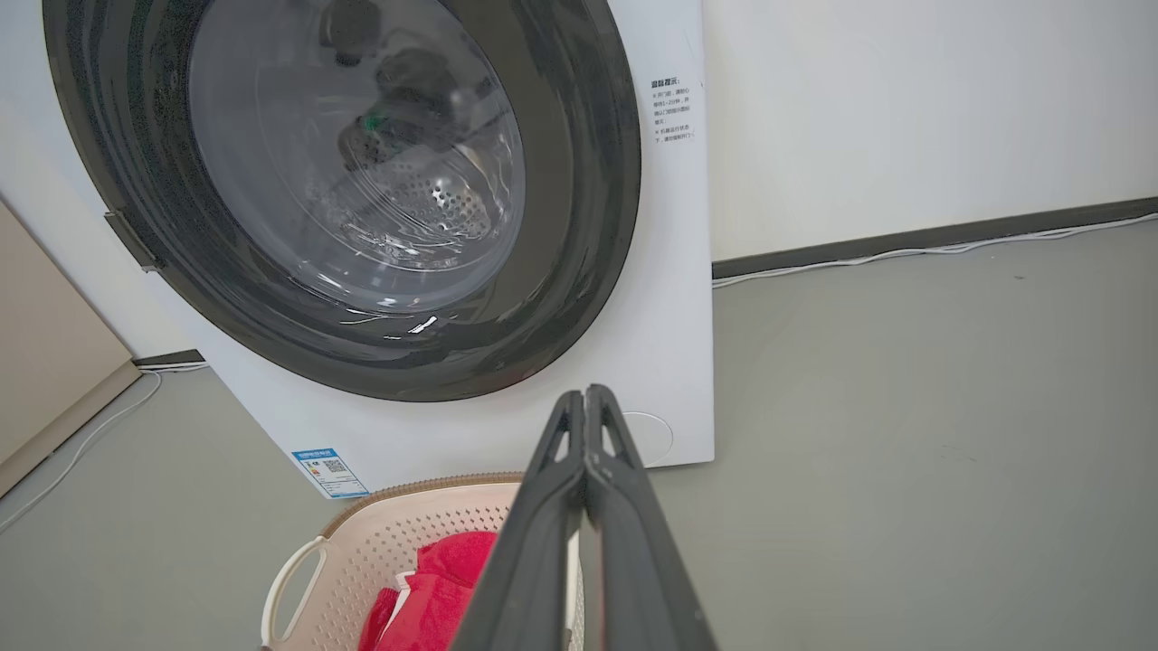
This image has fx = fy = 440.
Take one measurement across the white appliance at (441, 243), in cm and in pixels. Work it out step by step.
Actual size ≈ 58.3 cm
Edges: (132, 249), (708, 239)
Size in pixels = √((708 − 132)² + (249 − 239)²) = 576 px
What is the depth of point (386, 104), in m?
0.422
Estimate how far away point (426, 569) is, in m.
0.549
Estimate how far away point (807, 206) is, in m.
1.054
